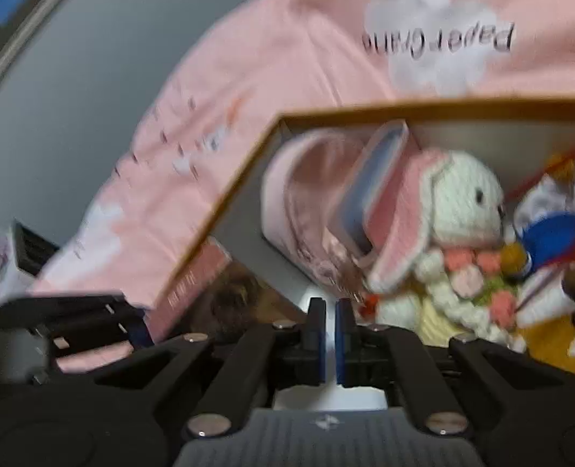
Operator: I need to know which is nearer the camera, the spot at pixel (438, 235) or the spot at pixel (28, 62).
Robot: Closer: the spot at pixel (438, 235)
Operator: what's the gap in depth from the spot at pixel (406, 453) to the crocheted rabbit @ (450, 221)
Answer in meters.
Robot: Depth difference is 0.129 metres.
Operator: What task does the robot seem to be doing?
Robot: Picking up or putting away soft toys
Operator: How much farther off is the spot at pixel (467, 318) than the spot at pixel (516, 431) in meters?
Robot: Depth difference is 0.115 metres.
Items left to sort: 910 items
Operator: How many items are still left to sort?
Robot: There are 910 items left to sort.
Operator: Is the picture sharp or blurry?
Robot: The picture is somewhat soft and blurry overall.
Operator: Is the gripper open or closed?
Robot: Nearly closed, with a narrow gap
